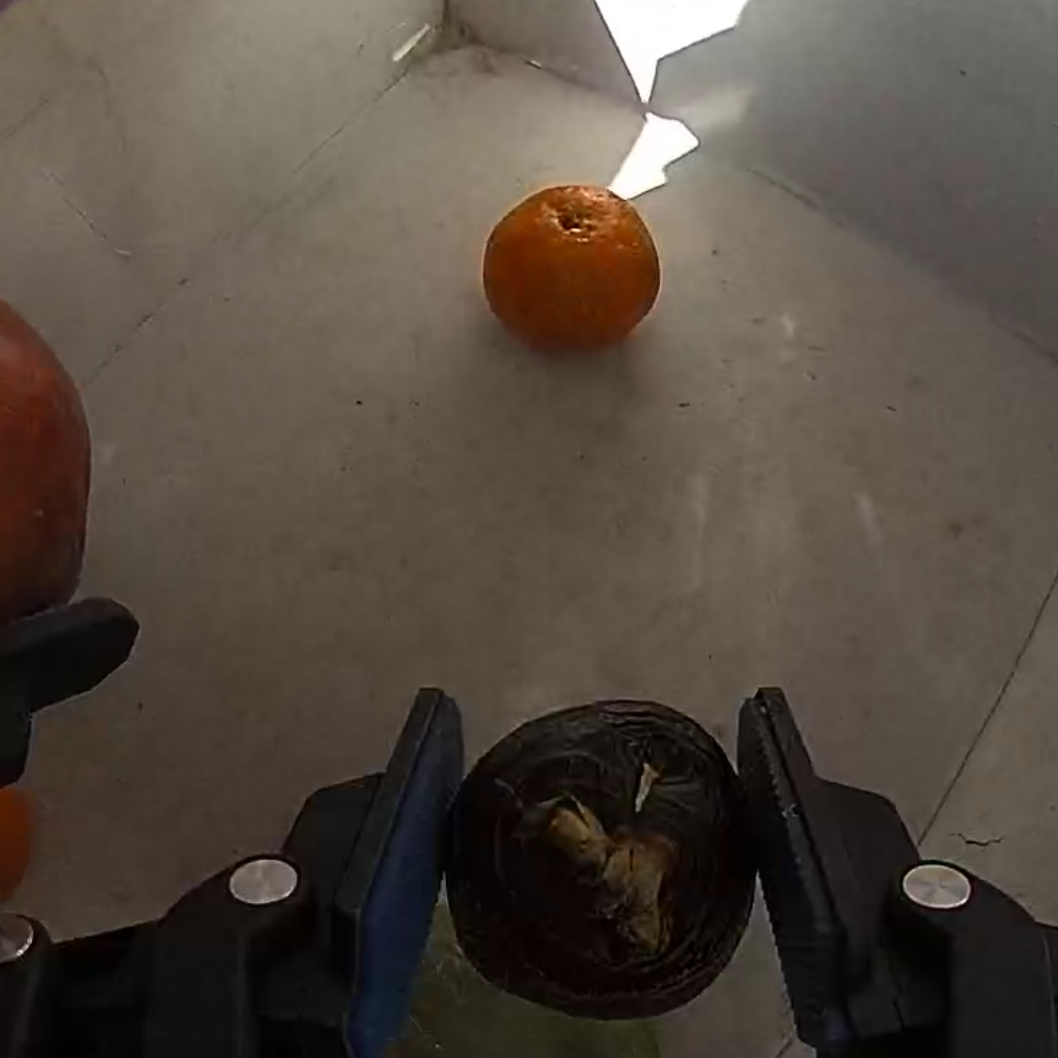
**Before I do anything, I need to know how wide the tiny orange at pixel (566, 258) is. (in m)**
0.042 m

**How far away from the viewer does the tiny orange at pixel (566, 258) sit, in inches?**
7.8 in

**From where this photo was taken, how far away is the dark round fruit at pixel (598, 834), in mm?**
96 mm

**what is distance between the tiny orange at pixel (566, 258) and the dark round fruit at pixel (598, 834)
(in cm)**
13.9 cm

